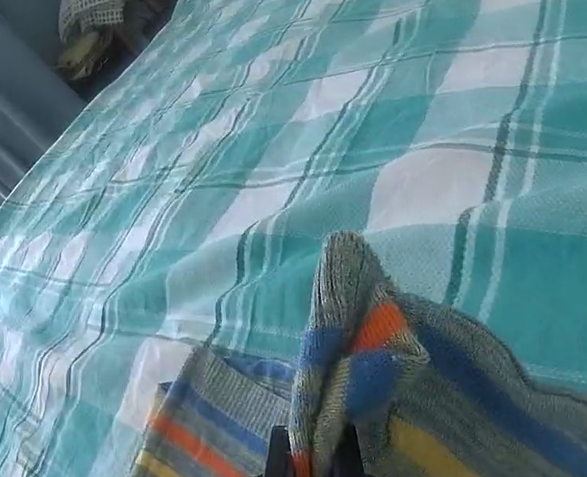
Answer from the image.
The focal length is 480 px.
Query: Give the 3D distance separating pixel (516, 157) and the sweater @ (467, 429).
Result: about 21.2cm
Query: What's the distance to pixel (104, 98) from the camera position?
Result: about 124.3cm
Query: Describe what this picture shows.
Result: A gripper is pinching a fold of a striped knitted garment lying on a teal and white checked cloth.
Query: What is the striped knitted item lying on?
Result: It is lying on a teal and white checked cloth.
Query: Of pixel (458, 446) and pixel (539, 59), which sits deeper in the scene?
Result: pixel (539, 59)
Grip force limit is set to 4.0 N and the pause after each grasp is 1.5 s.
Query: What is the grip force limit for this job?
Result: 4.0 N
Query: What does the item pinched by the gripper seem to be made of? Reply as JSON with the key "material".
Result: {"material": "knitted fabric"}
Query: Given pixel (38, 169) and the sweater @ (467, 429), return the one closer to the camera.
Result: the sweater @ (467, 429)
